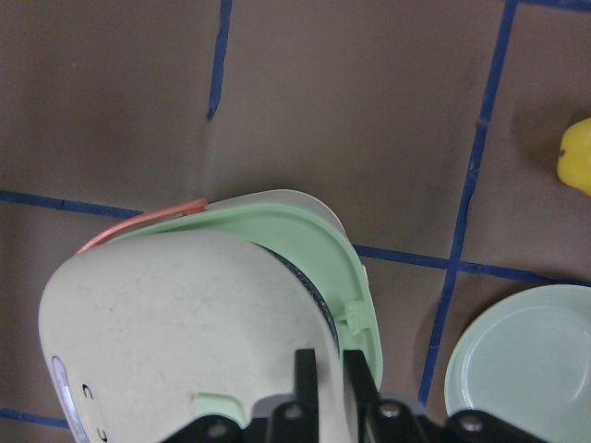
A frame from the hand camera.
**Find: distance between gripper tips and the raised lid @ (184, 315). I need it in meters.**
0.074 meters

